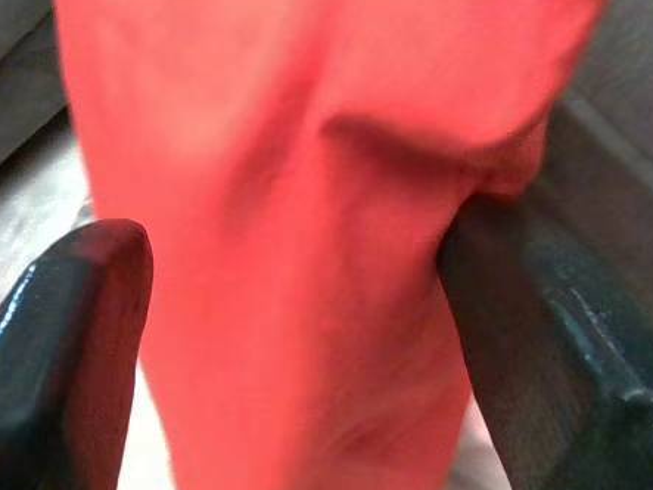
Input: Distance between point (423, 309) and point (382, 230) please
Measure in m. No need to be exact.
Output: approximately 0.02 meters
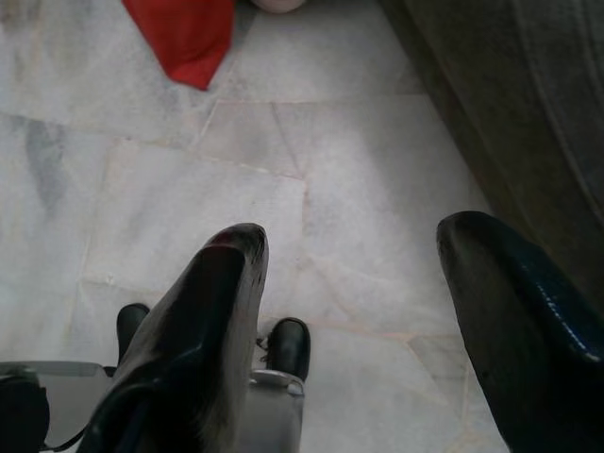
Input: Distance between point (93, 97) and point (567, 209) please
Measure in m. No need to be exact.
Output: approximately 0.79 meters
